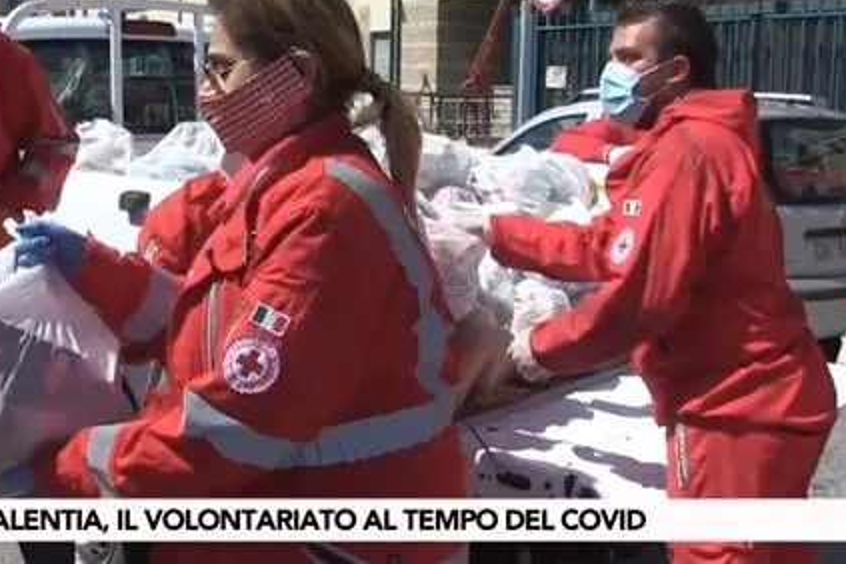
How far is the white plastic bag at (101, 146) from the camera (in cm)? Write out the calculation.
Opposite edges: (78, 146), (134, 146)
Physical span ≈ 25.8 cm
Span in pixels = 134 − 78 = 56 px
Focal length ≈ 1380 px
Distance = focal length × physical span ÷ span in pixels = 1380 × 25.8 ÷ 56 = 635.8 cm
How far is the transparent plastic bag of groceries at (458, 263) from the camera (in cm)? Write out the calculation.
Opposite edges: (428, 217), (461, 320)
Physical span ≈ 26.9 cm
Span in pixels = √((461 − 428)² + (320 − 217)²) = 108 px
Distance = focal length × physical span ÷ span in pixels = 1380 × 26.9 ÷ 108 = 343.7 cm
